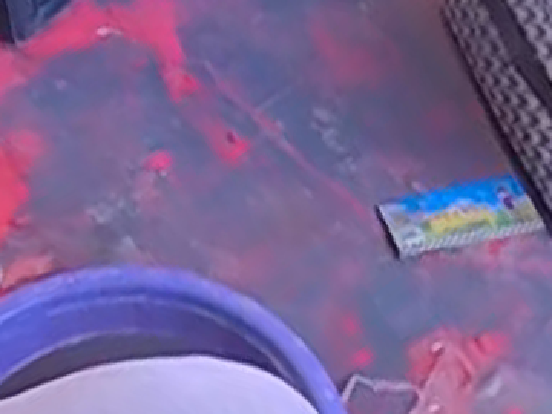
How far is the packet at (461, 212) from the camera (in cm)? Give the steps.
Edges: (385, 231), (532, 201)
Physical size ~ 12.2 cm
Size in pixels = sqrt((532 - 385)**2 + (231 - 201)**2) = 150 px
Focal length ~ 1170 px
Depth = focal length * physical size / size in pixels = 1170 * 12.2 / 150 = 95.2 cm
